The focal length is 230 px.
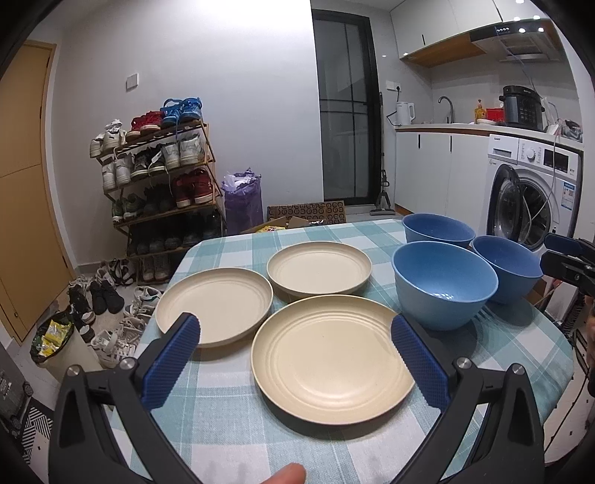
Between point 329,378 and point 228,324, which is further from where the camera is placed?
point 228,324

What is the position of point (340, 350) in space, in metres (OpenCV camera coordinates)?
(0.053, 0.122, 0.248)

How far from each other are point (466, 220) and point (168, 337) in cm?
171.3

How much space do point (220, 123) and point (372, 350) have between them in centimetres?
134.9

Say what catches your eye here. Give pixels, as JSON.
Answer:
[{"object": "shoe rack", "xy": [160, 179]}, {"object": "bin", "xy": [56, 343]}, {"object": "washing machine", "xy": [532, 194]}]

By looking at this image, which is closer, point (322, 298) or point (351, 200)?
point (322, 298)

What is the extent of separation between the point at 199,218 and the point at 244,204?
15.48 inches

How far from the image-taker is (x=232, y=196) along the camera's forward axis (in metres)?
1.023

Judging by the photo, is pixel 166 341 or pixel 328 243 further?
pixel 328 243

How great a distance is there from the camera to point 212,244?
1.974ft

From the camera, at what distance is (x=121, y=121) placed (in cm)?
99.5

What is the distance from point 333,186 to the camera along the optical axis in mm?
2115

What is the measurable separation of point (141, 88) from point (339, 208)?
156.0cm

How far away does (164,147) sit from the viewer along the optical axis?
0.903 meters

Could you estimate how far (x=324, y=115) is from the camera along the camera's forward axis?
181.1 centimetres

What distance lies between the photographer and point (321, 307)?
0.319 meters

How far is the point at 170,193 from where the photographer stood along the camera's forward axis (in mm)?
1074

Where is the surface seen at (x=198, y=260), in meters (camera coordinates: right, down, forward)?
(-0.238, 0.032, 0.521)
